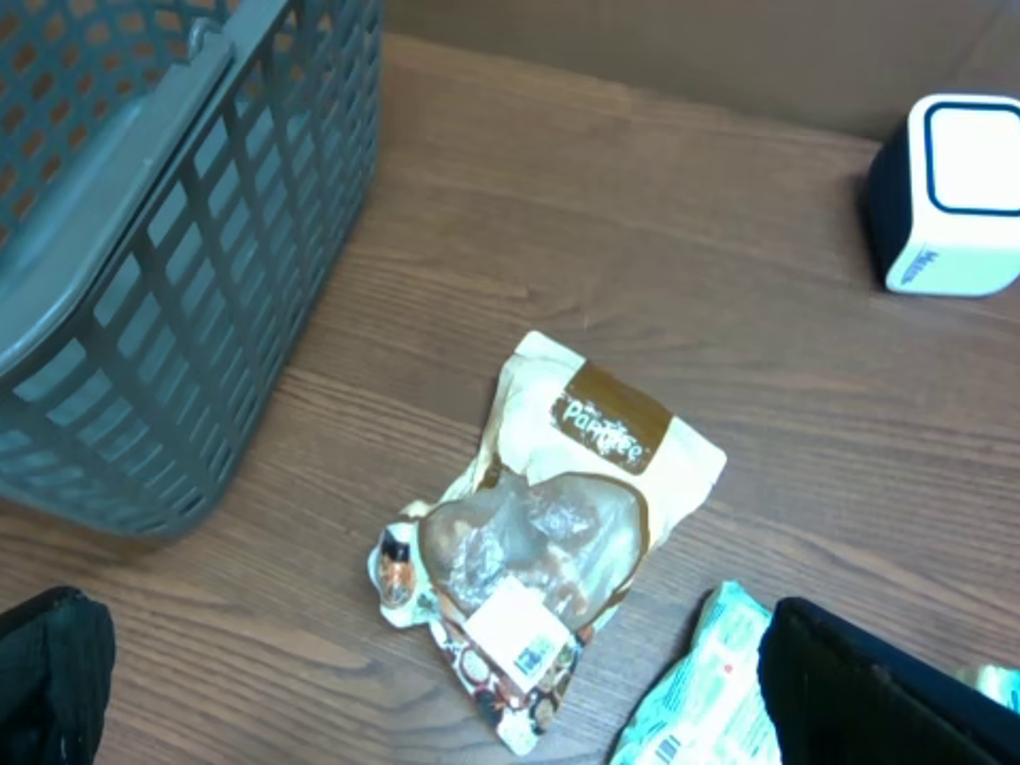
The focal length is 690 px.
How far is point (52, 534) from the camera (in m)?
0.440
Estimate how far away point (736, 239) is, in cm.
54.6
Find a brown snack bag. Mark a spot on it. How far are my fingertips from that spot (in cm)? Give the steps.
Where the fingertips would meet: at (423, 629), depth ≈ 9.5 cm
Brown snack bag: at (504, 564), depth ≈ 38.9 cm
Forward = object depth - fingertip depth = 38.9 - 9.5 = 29.4 cm
Right of the fingertips ≈ 4.3 cm
Down from the fingertips ≈ 6.7 cm
Straight-line distance = √(forward² + right² + down²) = √(29.4² + 4.3² + 6.7²) = 30.5 cm
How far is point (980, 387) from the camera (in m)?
0.479
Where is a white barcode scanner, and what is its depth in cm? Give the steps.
Location: (953, 181)
Edges: (957, 94), (957, 294)
Apparent size = 294 - 94 = 200 px
True size ≈ 14.2 cm
Depth = focal length × true size / apparent size = 690 × 14.2 / 200 = 49.0 cm
